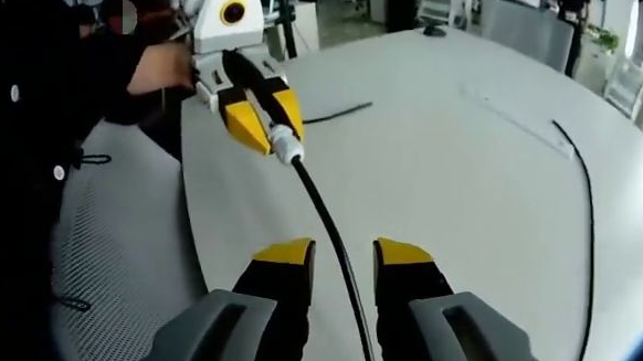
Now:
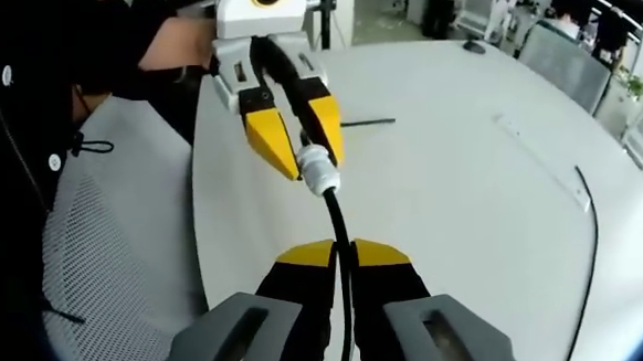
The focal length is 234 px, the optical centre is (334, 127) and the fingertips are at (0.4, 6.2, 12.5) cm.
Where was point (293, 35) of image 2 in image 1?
[256, 47]
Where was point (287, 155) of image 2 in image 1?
[260, 133]
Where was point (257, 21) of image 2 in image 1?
[227, 36]
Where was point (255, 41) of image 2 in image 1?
[226, 54]
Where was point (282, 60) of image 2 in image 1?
[249, 66]
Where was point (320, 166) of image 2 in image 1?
[286, 140]
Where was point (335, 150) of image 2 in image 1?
[297, 128]
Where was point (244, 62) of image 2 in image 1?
[219, 70]
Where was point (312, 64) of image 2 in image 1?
[273, 68]
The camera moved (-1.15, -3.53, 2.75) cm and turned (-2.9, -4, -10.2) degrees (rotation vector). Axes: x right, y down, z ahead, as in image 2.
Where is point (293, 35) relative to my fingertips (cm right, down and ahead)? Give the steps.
Match in image 1: (256, 47)
Lens distortion: too large to triangulate
Depth: about 20.0 cm
Right of the camera: about -3.7 cm
Down from the camera: about -8.4 cm
From the fingertips = (right, down, depth) - fingertips = (-3.7, -8.4, 20.0) - (0.4, 6.2, 12.5) = (-4.1, -14.6, 7.5) cm
Would closing now pinch that exact spot? no
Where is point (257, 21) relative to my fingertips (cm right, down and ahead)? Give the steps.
Match in image 1: (227, 36)
Lens distortion: too large to triangulate
Depth: about 16.8 cm
Right of the camera: about -6.2 cm
Down from the camera: about -8.6 cm
From the fingertips = (right, down, depth) - fingertips = (-6.2, -8.6, 16.8) - (0.4, 6.2, 12.5) = (-6.6, -14.8, 4.3) cm
Would closing now pinch that exact spot? no
